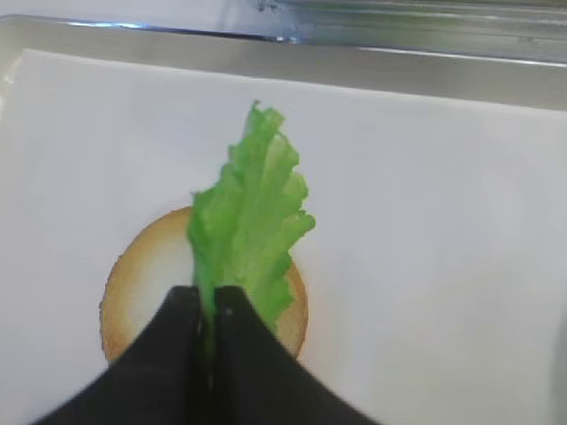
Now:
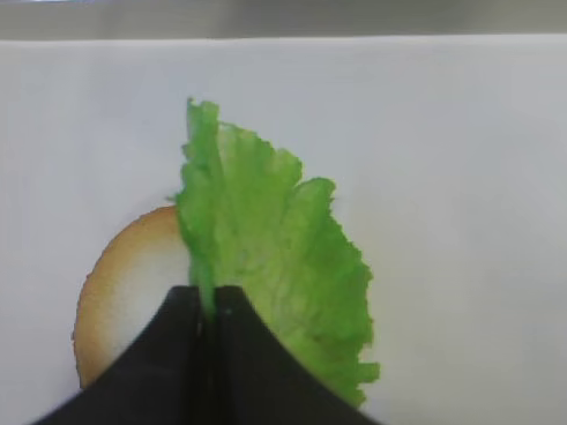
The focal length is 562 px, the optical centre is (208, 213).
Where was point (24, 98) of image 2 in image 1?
[77, 106]
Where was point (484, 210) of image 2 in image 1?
[449, 237]
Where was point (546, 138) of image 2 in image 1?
[503, 185]
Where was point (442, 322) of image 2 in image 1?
[407, 323]
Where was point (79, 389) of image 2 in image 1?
[95, 355]
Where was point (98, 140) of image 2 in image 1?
[137, 147]
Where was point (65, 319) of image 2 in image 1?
[90, 294]
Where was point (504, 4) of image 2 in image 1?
[479, 78]
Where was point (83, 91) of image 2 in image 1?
[129, 106]
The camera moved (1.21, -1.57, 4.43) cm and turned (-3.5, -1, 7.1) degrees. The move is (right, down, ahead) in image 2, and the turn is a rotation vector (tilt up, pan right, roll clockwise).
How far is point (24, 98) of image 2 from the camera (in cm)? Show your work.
Same point in image 1: (77, 106)
Lens distortion: small
Without the rotation = (77, 106) rotated by (3.5, 1, -7.1) degrees = (71, 87)
Shift in x = 71 − 24 = 47 px
Pixels from centre = 71 − 208 = -137 px
Depth = (focal length × move right − pixels from centre × move ahead) ÷ shift = (562 × 1.21 − (-137) × 4.43) ÷ 47 = (680.02 − (-606.91)) ÷ 47 = 1286.93 ÷ 47 = 27.4 cm
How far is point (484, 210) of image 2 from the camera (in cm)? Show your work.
Same point in image 1: (449, 237)
Lens distortion: small
Without the rotation = (449, 237) rotated by (3.5, 1, -7.1) degrees = (460, 172)
Shift in y = 172 − 210 = -38 px
Pixels from centre = 172 − 213 = -41 px
Depth = (focal length × move down − pixels from centre × move ahead) ÷ shift = (562 × (-1.57) − (-41) × 4.43) ÷ (-38) = (-882.34 − (-181.63)) ÷ (-38) = -700.71 ÷ (-38) = 18.4 cm
